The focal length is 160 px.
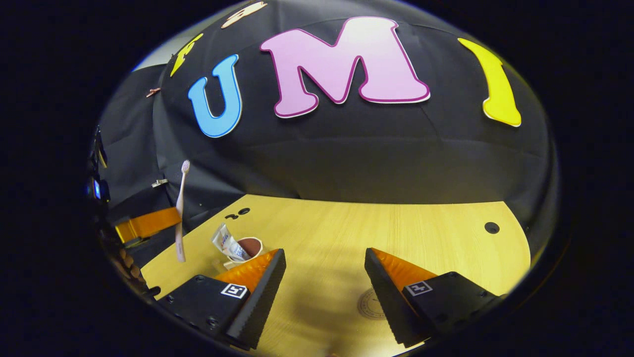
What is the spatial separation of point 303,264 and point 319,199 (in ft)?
0.93

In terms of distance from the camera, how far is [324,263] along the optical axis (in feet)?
0.98

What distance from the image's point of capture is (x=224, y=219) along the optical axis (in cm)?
55.0

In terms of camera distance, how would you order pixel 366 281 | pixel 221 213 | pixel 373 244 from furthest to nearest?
pixel 221 213 > pixel 373 244 > pixel 366 281

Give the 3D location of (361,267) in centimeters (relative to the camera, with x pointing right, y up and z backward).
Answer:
(8.9, -19.2, -27.1)

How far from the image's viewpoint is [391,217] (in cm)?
39.7

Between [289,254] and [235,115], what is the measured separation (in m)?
0.48

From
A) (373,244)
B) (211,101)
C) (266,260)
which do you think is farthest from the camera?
(211,101)

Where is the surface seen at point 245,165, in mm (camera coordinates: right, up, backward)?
(-275, 76, -559)

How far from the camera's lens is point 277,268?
11.6 centimetres

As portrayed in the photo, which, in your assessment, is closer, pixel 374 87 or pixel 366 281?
pixel 366 281

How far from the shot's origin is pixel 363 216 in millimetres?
431

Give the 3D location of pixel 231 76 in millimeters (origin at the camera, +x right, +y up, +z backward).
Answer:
(-264, 370, -326)

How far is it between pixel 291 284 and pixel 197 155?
2.607 feet

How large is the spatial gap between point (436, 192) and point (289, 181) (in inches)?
18.47

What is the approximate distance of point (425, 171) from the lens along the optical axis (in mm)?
333

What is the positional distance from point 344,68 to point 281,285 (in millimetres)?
530

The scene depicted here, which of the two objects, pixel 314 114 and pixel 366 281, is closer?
pixel 366 281

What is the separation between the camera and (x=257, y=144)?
46.6 cm

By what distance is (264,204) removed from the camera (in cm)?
61.5

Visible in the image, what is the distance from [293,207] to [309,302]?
0.38 meters

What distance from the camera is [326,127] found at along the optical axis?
361 mm

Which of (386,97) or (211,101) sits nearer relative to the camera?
(386,97)
